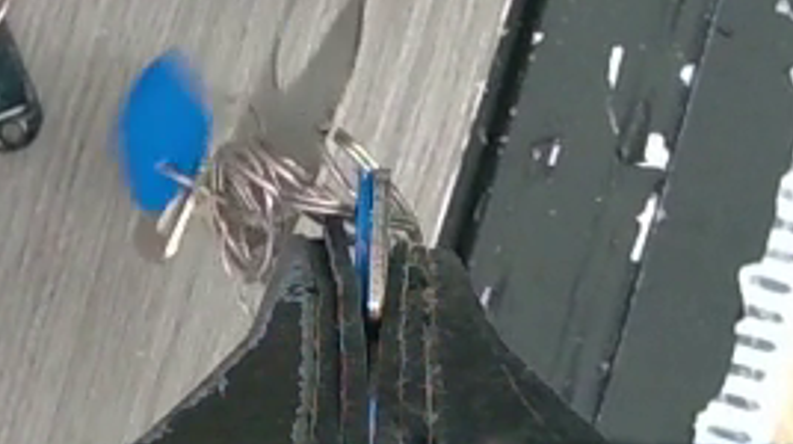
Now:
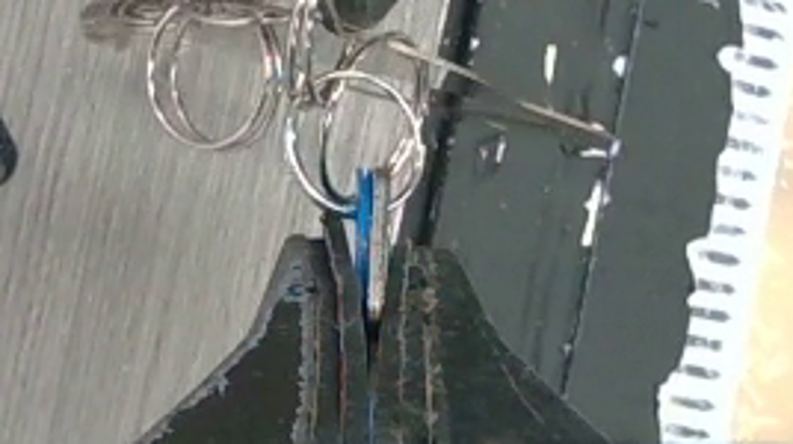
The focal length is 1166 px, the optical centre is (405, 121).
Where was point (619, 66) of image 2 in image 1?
[687, 75]
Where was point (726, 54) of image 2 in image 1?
out of view
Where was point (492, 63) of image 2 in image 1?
[554, 60]
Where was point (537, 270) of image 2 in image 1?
[581, 284]
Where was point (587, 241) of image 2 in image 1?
[636, 256]
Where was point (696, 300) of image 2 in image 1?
[744, 327]
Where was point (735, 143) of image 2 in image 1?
out of view
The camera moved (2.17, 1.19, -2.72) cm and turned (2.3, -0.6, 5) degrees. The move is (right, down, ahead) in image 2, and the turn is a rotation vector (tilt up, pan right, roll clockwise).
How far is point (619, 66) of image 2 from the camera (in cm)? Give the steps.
Same point in image 1: (687, 75)
Lens distortion: small
With the camera's turn undone = (687, 75) rotated by (-2.3, 0.6, -5) degrees = (697, 97)
Shift in x = 697 - 619 = 78 px
Pixels from centre = 697 - 405 = 292 px
Depth = (focal length * move right - pixels from centre * move ahead) / shift = (1166 * 2.17 - 292 * (-2.72)) / 78 = (2530.22 - (-794.24)) / 78 = 3324.46 / 78 = 42.6 cm
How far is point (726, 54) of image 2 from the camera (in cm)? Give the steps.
Same point in image 1: out of view, so can't triangulate
Depth ~ 44.0 cm
